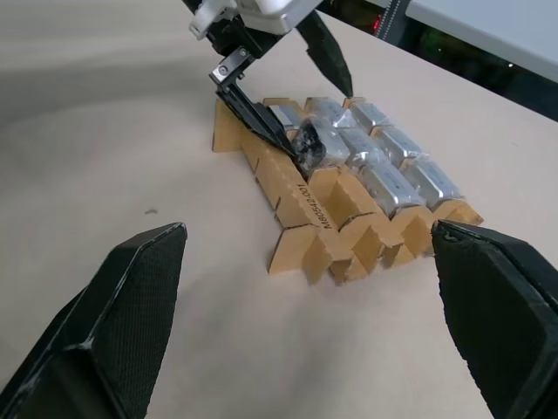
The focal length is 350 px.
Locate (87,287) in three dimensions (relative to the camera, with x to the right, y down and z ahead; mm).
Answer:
(-36, 15, 65)

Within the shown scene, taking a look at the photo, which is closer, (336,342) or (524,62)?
(336,342)

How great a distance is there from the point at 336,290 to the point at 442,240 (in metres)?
0.151

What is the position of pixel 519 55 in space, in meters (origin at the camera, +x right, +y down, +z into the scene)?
(0.504, -0.312, 0.711)

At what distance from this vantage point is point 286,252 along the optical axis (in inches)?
8.75

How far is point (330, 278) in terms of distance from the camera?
0.797 ft

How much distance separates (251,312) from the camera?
8.22 inches

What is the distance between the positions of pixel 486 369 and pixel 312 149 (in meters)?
0.209

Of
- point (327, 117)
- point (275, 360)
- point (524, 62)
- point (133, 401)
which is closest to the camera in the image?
point (133, 401)

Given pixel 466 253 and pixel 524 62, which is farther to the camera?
pixel 524 62

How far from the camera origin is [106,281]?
66 mm

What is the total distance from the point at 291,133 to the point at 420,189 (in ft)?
0.376

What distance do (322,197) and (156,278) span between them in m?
0.197

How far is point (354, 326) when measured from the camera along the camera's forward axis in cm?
21.8

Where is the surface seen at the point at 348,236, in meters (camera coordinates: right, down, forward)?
(0.049, 0.020, 0.234)

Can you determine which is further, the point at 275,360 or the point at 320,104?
the point at 320,104

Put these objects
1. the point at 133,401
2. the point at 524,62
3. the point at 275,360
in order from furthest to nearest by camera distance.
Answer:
the point at 524,62, the point at 275,360, the point at 133,401

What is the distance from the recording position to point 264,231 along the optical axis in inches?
10.21

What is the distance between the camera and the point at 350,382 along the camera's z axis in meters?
0.189

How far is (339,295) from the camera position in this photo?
0.233m

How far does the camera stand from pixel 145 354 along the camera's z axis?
72 mm

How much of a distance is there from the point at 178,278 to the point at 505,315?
0.077 metres

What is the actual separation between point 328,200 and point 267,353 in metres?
0.124
